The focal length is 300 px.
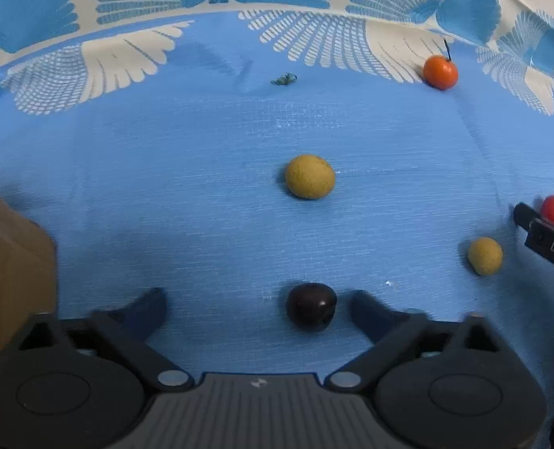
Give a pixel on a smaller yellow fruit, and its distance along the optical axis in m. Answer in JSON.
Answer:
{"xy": [485, 256], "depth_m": 0.158}

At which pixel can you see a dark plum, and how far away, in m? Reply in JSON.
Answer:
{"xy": [311, 305], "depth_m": 0.135}

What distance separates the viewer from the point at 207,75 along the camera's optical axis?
0.21 m

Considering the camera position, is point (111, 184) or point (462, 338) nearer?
point (462, 338)

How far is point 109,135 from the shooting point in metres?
0.19

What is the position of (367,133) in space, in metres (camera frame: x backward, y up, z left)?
(-0.202, 0.067, -0.067)

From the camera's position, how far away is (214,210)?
16.9 cm

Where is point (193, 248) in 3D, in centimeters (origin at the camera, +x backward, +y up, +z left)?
(-15.9, -1.3, 4.6)

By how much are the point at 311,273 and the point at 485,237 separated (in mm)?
127

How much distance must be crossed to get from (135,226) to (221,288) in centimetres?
6.5

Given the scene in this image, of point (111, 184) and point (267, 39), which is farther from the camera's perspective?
point (267, 39)

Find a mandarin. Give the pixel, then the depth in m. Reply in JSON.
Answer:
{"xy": [440, 72], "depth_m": 0.226}

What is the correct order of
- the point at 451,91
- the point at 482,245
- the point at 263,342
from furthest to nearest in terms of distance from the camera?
the point at 451,91 > the point at 482,245 > the point at 263,342

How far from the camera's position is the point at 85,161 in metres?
0.18

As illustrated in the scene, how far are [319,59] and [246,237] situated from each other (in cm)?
18.0

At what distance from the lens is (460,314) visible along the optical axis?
15.2cm

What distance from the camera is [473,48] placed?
0.27 m

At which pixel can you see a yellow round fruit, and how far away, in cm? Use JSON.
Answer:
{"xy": [309, 176], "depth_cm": 16.3}

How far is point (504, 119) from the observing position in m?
0.24

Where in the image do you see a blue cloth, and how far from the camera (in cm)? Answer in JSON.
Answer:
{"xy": [210, 203], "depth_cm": 17.1}

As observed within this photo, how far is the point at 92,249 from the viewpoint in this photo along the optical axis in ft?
0.51

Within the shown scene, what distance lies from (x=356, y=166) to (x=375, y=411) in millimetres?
163
